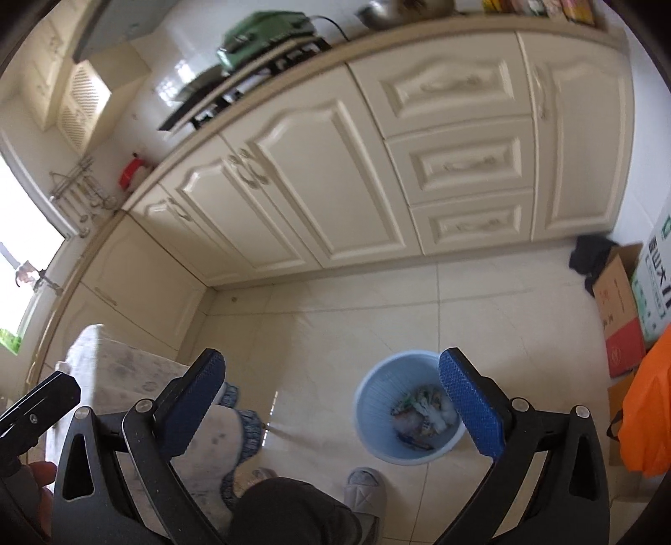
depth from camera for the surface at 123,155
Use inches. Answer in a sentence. In this image, the depth of the surface at 123,155 is roughly 51.0 in.
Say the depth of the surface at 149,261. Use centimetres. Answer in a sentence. The estimated depth of the surface at 149,261 from the camera is 110.0 cm.
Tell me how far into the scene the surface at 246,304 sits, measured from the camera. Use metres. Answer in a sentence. Along the camera's viewing axis, the surface at 246,304 is 1.287 m out.
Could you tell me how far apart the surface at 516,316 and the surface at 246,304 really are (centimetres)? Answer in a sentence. The distance of the surface at 516,316 from the surface at 246,304 is about 120.2 cm.
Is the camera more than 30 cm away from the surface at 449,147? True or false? true
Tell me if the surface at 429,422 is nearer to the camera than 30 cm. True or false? false
